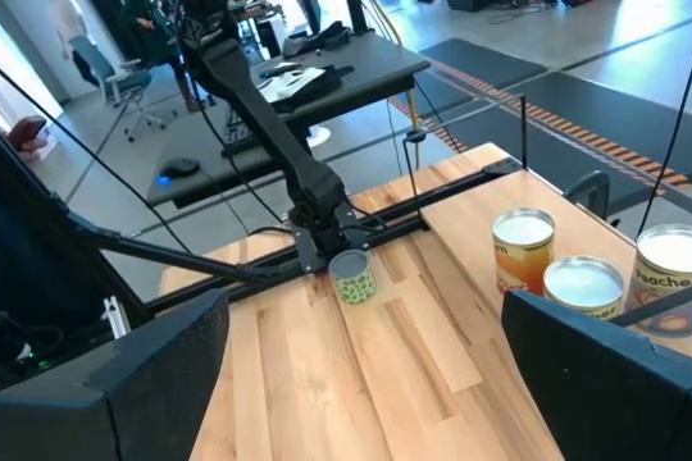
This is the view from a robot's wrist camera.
Figure out whether the carried can @ 582,279 lies left or right of the hand.
=> right
What is the forward (approach-axis) distance from the jaw tips to the carried can @ 582,279?
=> around 267 millimeters
